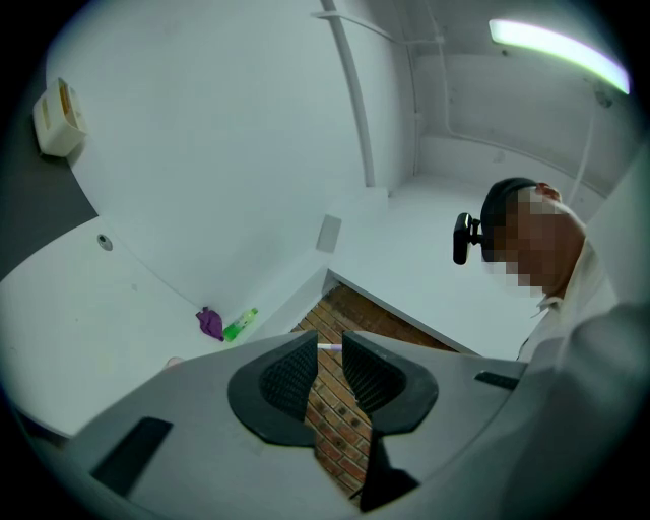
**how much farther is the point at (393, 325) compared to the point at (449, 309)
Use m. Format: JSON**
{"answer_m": 0.148}

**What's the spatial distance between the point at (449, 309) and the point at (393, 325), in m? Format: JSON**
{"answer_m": 0.271}

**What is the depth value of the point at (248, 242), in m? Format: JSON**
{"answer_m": 0.629}

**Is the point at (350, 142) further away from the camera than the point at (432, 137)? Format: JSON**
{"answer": false}

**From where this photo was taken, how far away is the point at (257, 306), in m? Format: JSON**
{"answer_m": 0.737}

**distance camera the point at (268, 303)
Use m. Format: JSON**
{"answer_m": 0.738}

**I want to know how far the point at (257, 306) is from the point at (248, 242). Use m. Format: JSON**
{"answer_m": 0.338}

